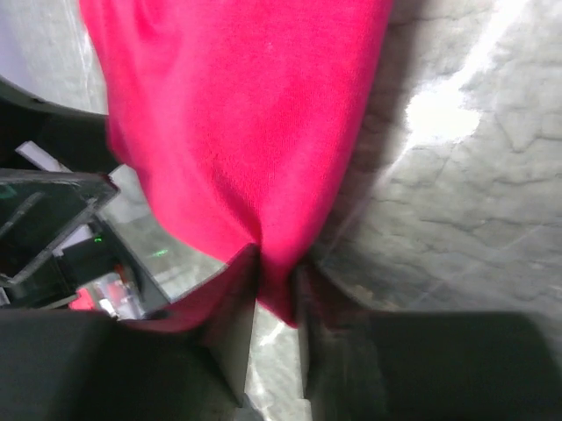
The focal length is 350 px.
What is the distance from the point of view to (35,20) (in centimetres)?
37.4

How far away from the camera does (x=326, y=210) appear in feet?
0.382

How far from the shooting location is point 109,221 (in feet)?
1.631

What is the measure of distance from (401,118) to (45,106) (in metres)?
0.236

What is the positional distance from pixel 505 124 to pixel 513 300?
0.045m

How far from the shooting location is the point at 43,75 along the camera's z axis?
1.508 ft

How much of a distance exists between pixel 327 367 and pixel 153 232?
0.314 metres

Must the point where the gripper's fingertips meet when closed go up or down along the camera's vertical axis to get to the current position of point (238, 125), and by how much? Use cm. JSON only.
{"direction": "up", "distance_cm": 5.0}

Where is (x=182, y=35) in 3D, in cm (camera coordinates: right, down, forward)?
(-4.2, -6.9, 13.6)

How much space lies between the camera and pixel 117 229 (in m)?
0.477

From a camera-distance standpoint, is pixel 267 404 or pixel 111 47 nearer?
pixel 111 47

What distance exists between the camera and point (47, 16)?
0.327 metres

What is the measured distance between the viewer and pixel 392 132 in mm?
95

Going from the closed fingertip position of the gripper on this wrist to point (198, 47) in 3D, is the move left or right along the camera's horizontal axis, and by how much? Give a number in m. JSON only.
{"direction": "left", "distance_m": 0.028}

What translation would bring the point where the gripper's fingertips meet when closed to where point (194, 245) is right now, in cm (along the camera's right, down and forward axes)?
(-4.5, 0.1, 3.8)

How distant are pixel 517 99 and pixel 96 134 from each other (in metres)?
0.239

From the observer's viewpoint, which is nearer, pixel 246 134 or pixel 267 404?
pixel 246 134

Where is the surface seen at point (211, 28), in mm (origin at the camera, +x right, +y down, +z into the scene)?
(-27, -63, 119)

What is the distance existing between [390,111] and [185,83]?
88mm

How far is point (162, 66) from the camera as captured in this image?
0.520ft

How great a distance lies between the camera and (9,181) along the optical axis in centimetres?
16.9

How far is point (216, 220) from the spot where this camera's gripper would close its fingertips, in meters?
0.034

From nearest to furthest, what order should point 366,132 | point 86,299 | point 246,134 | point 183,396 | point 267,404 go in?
1. point 183,396
2. point 366,132
3. point 246,134
4. point 267,404
5. point 86,299

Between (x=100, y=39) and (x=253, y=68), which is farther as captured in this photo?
(x=100, y=39)

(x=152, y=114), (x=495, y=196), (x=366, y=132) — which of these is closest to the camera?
(x=495, y=196)

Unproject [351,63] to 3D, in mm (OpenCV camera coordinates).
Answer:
(16, -37, 88)

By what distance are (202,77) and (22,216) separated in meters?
0.129
